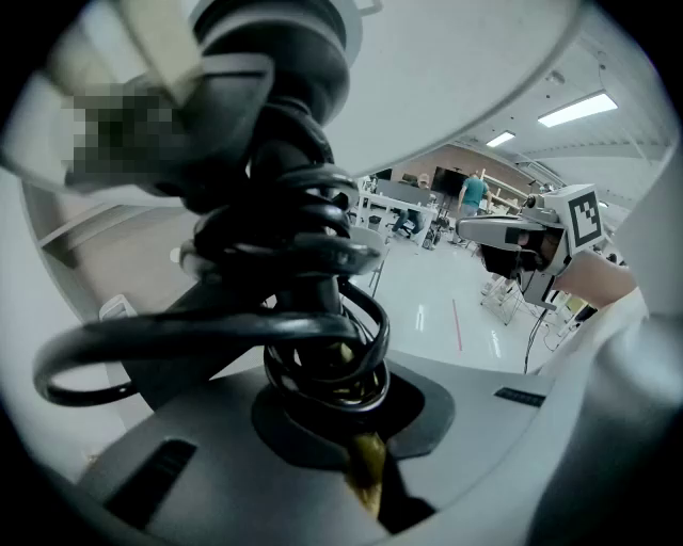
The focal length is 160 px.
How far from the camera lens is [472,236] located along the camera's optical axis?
0.168 metres

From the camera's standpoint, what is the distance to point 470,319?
1578 mm

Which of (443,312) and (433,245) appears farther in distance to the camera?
(433,245)

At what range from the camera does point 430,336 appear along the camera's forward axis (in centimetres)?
138.9

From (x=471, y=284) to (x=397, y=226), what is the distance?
1.696m

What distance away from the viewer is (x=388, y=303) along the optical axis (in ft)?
5.610

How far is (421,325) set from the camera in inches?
58.57

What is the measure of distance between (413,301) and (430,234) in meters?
1.738

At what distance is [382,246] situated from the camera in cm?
105.2

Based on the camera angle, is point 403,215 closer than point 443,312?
No

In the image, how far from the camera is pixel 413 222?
2.803 m

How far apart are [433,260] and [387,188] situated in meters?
1.453

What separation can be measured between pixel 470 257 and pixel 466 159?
295.6 cm

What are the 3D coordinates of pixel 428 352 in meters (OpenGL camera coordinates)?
(0.766, -0.728, -1.254)

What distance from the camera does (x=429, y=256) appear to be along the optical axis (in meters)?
2.698

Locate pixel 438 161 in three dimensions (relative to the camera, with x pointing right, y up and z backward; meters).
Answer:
(2.687, 3.099, -3.645)

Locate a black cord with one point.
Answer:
[310,266]

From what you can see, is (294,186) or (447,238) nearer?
(294,186)
